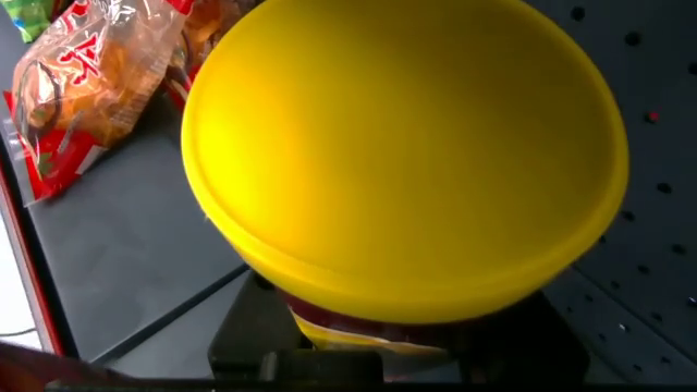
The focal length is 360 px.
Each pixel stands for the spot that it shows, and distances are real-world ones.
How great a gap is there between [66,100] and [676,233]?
1.409 feet

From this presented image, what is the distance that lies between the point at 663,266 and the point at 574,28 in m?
0.13

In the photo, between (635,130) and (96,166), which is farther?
(96,166)

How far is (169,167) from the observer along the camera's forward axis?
355 mm

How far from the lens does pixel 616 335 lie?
23.7 centimetres

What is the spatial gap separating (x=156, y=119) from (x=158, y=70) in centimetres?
8.6

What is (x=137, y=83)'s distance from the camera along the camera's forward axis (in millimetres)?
319

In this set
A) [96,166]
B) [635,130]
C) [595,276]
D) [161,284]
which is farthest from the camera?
[96,166]

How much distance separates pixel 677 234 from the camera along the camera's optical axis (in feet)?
0.59

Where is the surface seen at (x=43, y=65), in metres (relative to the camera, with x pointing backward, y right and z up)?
(-0.305, -0.252, 0.105)

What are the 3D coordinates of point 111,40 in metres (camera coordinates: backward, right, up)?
(-0.304, -0.196, 0.126)

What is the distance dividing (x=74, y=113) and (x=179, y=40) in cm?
11.3

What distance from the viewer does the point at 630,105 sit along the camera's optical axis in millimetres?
167

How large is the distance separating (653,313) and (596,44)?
157mm

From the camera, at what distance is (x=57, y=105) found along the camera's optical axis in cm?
30.9

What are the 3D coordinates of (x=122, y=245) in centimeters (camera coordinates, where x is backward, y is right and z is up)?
(-30.4, -18.7, -4.4)

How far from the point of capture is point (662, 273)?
0.19 m

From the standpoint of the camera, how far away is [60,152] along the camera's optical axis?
12.67 inches

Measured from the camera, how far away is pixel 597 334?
24.9 cm

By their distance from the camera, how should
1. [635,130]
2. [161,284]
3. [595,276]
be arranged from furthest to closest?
[161,284], [595,276], [635,130]

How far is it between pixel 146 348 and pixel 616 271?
0.31 metres

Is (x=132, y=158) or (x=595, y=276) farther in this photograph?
(x=132, y=158)

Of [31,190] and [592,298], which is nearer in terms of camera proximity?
[592,298]
